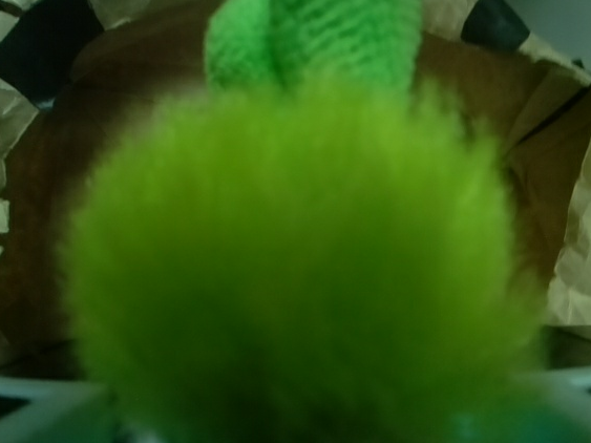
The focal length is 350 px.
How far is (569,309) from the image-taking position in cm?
10.8

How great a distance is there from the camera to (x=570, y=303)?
10.8 cm

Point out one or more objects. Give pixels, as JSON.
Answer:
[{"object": "green animal", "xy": [297, 285]}]

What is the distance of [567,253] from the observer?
10.7cm

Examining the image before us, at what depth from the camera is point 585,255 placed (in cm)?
10.4

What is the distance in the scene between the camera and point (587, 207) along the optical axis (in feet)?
0.34
